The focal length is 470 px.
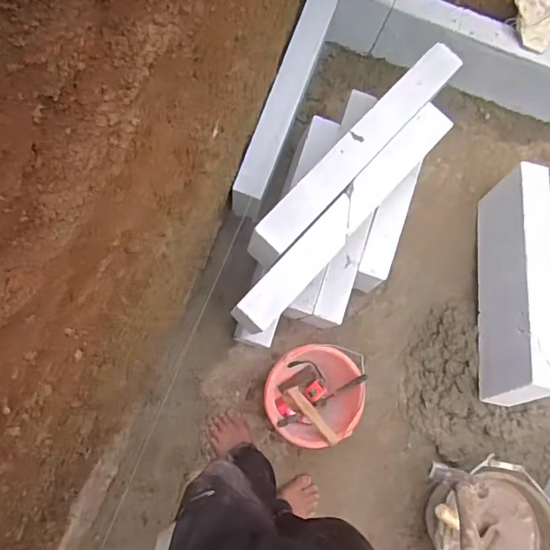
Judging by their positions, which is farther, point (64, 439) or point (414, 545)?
point (414, 545)

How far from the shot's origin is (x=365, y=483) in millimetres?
1268

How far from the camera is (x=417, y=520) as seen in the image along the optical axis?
1.267 meters

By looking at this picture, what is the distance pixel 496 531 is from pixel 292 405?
55.6 cm

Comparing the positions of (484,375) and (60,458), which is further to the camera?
(484,375)

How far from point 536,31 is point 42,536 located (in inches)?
60.94

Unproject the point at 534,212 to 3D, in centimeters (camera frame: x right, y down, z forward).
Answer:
(62.7, -15.1, 117.6)

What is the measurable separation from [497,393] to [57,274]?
1.014 metres

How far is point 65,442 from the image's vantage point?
65.4cm

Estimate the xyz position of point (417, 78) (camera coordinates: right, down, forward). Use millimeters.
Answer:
(310, -429, 1060)

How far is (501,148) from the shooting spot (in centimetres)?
147.3

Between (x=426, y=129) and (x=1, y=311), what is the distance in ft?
2.971

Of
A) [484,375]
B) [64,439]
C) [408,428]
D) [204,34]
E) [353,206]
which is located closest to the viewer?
[204,34]

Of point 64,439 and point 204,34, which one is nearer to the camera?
point 204,34

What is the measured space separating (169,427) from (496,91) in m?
1.370

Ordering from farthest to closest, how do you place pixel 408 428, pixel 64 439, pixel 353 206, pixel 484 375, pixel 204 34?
pixel 408 428 > pixel 484 375 > pixel 353 206 > pixel 64 439 > pixel 204 34

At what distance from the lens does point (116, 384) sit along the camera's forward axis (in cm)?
80.1

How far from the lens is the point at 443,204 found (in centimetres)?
142.8

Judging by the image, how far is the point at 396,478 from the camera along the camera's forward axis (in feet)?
4.229

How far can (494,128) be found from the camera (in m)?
1.475

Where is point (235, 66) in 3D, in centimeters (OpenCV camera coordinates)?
(-6.4, -32.6, 74.5)

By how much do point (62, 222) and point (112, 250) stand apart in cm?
12.9

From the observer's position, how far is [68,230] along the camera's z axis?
429 millimetres
